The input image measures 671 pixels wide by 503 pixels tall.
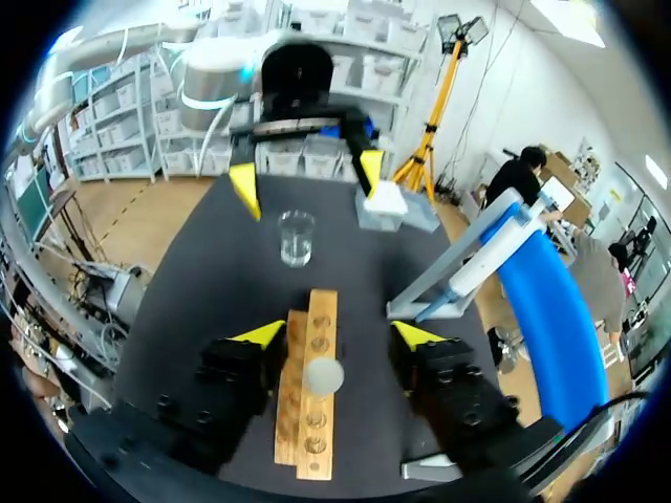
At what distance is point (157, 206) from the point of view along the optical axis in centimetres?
154.7

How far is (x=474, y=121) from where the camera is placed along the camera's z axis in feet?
6.015

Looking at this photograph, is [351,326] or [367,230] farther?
[367,230]

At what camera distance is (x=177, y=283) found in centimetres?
33.8

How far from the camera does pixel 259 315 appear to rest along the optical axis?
1.101 feet

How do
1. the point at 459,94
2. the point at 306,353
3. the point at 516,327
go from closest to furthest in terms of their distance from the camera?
the point at 306,353 → the point at 516,327 → the point at 459,94

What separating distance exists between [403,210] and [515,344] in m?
1.471

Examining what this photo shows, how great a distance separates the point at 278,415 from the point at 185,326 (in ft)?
0.692

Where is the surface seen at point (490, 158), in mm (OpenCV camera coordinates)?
(1597, -917, 1832)

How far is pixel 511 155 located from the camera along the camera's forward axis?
5.355 feet

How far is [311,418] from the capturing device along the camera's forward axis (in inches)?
6.92

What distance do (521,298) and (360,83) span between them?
1890mm

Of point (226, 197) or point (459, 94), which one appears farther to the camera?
point (459, 94)

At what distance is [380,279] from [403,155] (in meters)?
2.137

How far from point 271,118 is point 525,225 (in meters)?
0.266

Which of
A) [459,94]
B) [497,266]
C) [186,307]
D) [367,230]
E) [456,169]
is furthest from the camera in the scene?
[456,169]

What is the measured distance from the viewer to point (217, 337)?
0.954ft

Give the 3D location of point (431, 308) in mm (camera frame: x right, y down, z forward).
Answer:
(117, 81, 258)

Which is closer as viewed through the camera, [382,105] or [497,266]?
[497,266]

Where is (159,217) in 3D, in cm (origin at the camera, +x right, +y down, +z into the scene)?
(-158.8, -24.2, 146.4)

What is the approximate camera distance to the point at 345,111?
0.194 metres

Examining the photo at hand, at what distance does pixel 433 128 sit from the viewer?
1453mm

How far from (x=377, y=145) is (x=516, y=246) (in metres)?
1.786
